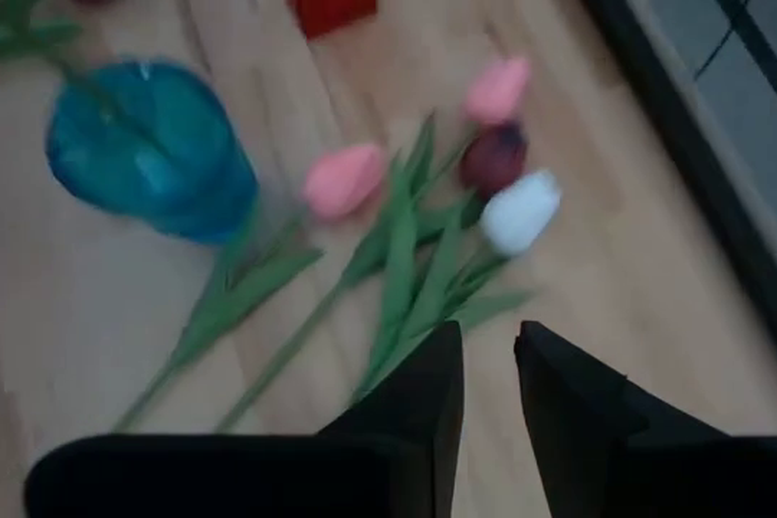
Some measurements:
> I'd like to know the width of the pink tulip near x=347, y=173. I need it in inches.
1.2 inches
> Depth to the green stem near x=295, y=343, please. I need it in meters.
0.244 meters
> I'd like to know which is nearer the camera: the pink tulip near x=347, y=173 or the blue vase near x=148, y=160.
the blue vase
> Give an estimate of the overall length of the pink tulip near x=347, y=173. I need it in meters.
0.049 meters
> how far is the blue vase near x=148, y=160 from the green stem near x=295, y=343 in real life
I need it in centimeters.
11.1 centimeters
